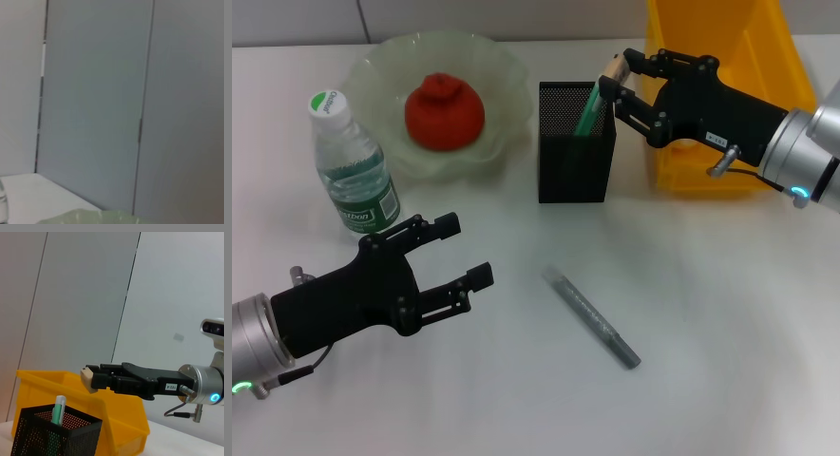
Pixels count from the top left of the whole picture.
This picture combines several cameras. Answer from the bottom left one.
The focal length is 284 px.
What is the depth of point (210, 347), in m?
0.85
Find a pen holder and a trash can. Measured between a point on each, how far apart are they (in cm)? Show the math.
Pen holder: at (56, 435), depth: about 30.1 cm
Trash can: at (117, 419), depth: about 54.6 cm
Offset across the image: about 8.1 cm
Depth offset = 54.6 - 30.1 = 24.5 cm
Total distance = sqrt(offset across the image^2 + depth offset^2) = sqrt(8.1^2 + 24.5^2) = 25.8 cm
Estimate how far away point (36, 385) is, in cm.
48.0
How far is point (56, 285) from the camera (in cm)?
63.2
